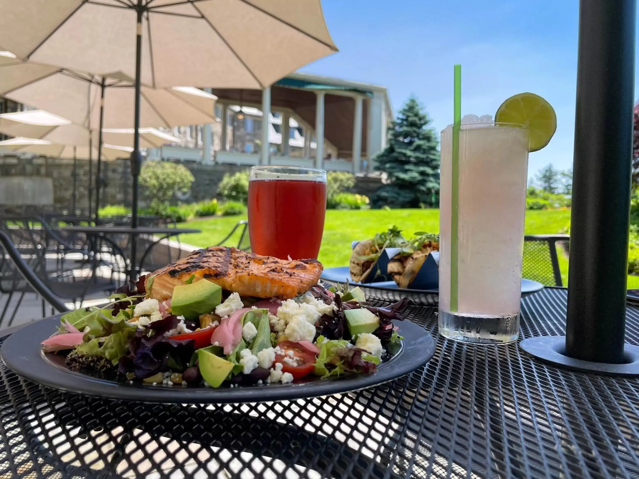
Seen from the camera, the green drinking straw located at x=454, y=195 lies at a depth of 53 centimeters.
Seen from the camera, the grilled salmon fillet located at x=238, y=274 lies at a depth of 45 centimeters.
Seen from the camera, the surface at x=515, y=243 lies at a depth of 52 centimeters.
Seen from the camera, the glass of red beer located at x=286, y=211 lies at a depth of 71 centimeters.
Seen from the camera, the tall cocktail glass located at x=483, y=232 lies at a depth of 52 centimeters.
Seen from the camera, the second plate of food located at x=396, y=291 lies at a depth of 62 centimeters.
